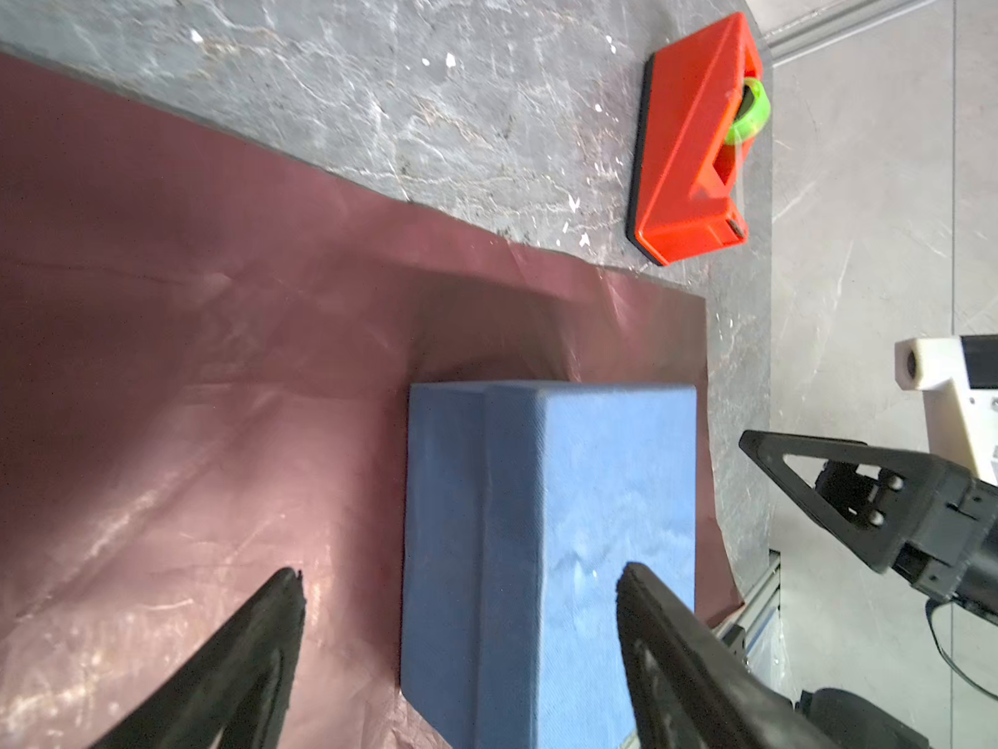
### If this photo were printed as a transparency, would the red tape dispenser near x=694, y=150 appear on the right or left when viewed face-up?
right

### To centre the red tape dispenser near x=694, y=150, which direction would be productive to pan, right or left?
right

